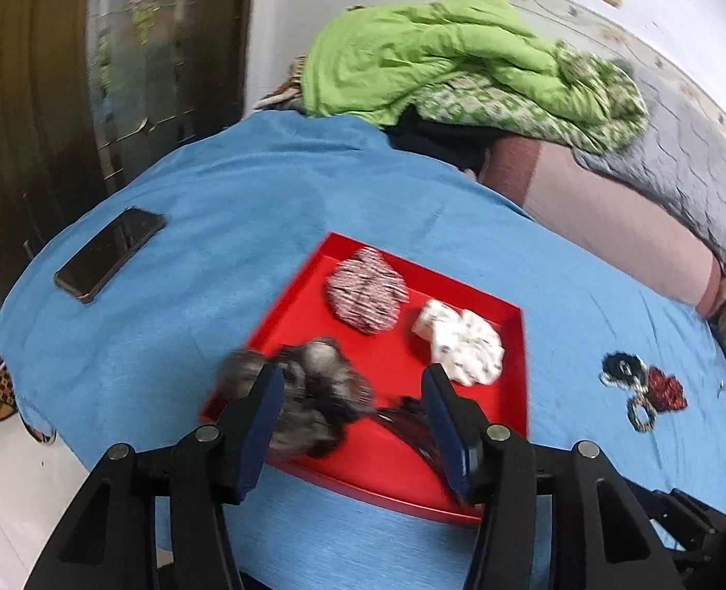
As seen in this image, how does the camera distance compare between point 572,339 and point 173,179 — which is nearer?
point 572,339

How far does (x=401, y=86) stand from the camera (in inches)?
22.68

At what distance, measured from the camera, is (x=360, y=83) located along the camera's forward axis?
58.8 centimetres

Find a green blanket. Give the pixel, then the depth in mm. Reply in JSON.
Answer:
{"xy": [450, 61], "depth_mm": 551}

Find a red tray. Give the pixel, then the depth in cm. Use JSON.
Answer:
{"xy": [408, 473], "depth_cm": 21.1}

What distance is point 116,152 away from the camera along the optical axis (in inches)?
23.37

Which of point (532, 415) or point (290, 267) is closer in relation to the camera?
point (532, 415)

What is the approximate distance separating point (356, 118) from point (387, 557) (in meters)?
0.716

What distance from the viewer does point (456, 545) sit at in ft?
0.571

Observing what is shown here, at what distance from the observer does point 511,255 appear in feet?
1.512

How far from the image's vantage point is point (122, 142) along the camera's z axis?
598mm

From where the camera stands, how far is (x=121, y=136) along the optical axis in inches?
23.08

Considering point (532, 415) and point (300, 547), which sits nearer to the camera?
point (300, 547)

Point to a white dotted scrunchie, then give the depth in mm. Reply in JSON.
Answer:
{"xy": [459, 347], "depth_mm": 272}

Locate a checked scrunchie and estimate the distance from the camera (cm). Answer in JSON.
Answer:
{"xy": [367, 295], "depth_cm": 28.9}

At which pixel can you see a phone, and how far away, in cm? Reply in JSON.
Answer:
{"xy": [110, 252], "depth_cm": 28.4}

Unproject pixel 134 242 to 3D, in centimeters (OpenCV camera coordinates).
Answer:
(-27.0, -6.0, 30.2)

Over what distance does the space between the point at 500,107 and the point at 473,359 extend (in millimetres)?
553

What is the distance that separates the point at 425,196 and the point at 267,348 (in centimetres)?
39.2

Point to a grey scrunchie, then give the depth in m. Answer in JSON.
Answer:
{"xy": [303, 398], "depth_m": 0.190}

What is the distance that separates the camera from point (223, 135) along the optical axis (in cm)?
54.5

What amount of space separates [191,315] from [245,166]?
30.0cm

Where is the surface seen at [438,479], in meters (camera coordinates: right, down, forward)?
(0.059, 0.142, 0.210)
